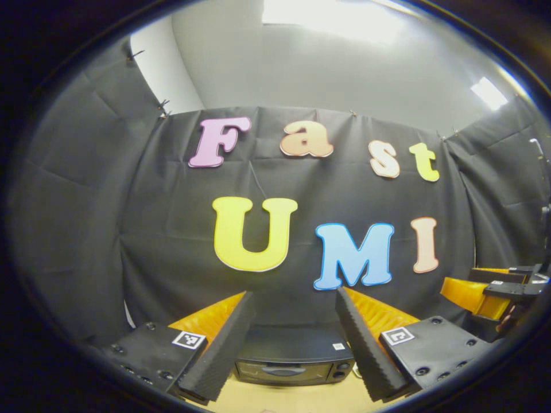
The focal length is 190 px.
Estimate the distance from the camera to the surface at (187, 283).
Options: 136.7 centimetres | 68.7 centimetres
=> 68.7 centimetres
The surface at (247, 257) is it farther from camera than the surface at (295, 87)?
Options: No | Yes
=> No
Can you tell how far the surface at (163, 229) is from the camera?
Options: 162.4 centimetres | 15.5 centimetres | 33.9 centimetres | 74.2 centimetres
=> 74.2 centimetres
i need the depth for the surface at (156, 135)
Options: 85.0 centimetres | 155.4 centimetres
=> 85.0 centimetres
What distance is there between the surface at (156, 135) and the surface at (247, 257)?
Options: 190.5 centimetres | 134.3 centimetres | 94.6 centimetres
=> 94.6 centimetres
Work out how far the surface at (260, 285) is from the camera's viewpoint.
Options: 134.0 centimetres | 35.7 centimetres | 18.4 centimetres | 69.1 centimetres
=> 69.1 centimetres
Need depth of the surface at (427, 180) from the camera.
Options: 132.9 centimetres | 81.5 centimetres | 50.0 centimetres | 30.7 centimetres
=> 81.5 centimetres
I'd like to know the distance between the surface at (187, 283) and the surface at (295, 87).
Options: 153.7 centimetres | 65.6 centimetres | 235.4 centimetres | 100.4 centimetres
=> 235.4 centimetres
